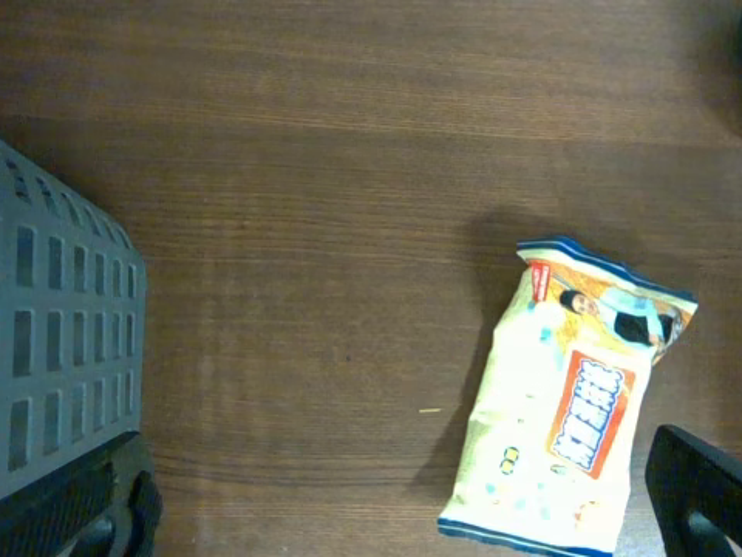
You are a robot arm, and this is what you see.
Is 40 cm more than the distance from the fingertips to the grey perforated basket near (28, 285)? (yes/no)
Yes
Robot, how far forward along the gripper's axis is the snack bag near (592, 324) from your fingertips? Measure in centimeters.
Roughly 22.0 cm ahead of the tips.
Give the horizontal offset in the image from the fingertips to the snack bag. Measure in centimeters.
Around 12.7 cm right.
